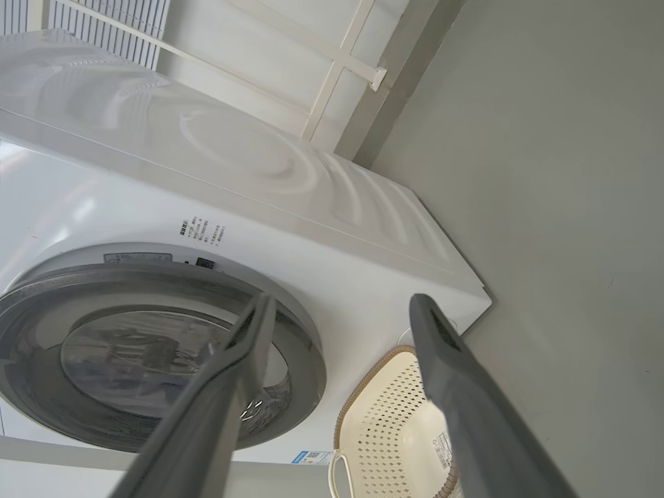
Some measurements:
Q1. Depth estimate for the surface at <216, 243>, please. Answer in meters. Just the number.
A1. 0.406

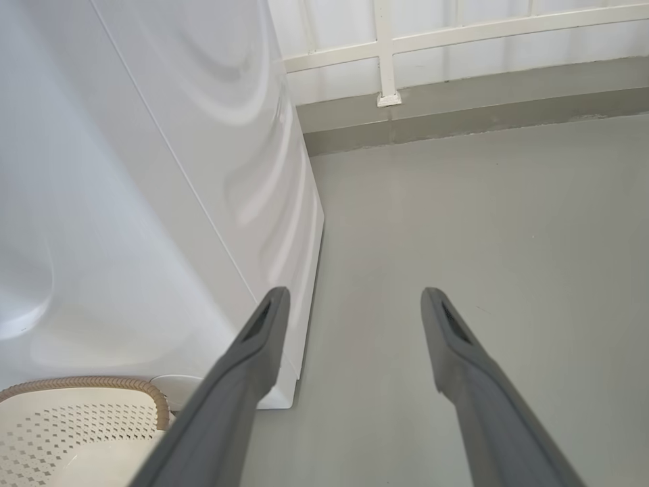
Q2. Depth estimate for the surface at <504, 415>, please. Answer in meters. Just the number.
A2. 0.060

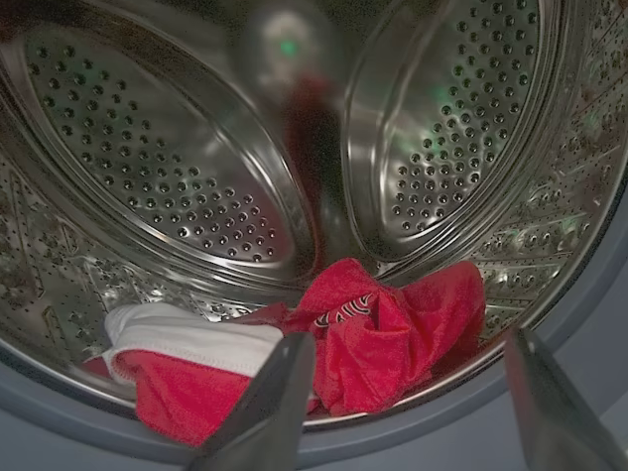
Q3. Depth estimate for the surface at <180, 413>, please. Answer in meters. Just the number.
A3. 0.238

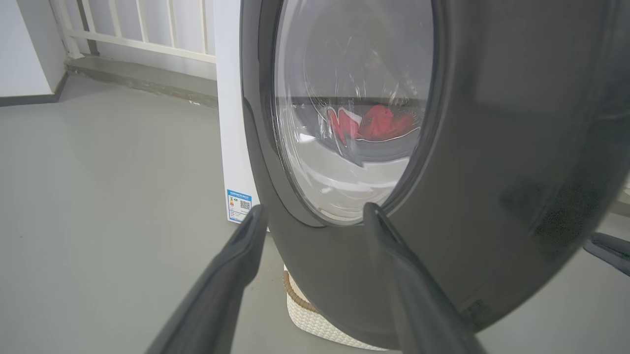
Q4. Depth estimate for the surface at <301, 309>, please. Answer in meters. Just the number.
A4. 0.425

